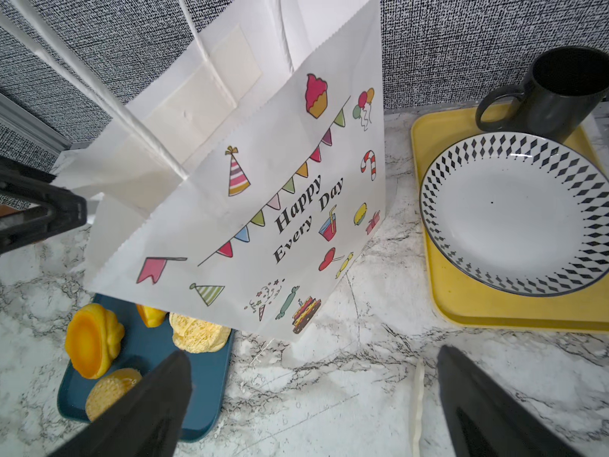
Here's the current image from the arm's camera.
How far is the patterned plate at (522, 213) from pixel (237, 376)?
~0.426 metres
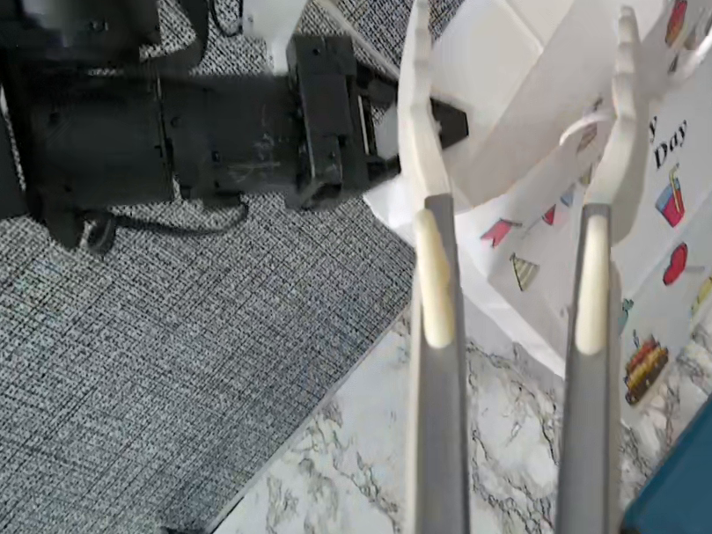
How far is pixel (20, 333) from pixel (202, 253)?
~0.162 metres
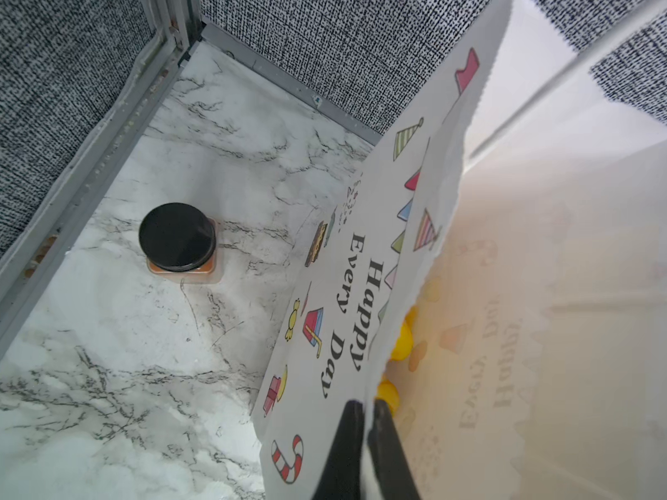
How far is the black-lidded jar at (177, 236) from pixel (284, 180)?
~0.162 metres
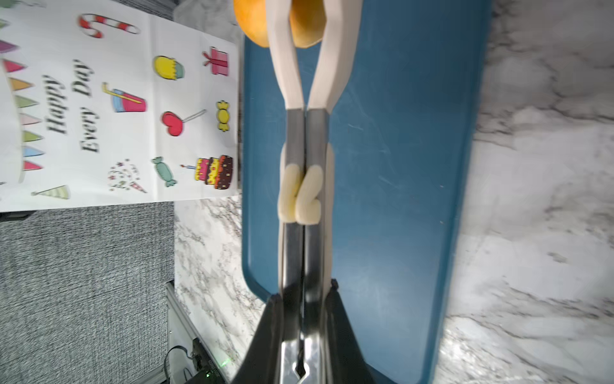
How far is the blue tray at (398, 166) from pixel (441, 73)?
~0.069 metres
